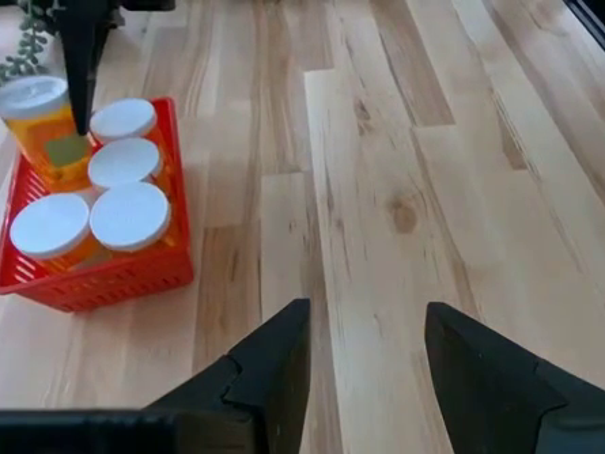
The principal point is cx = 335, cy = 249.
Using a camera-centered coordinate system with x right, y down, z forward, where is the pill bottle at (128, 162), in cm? (-13.3, -5.6, 28.3)
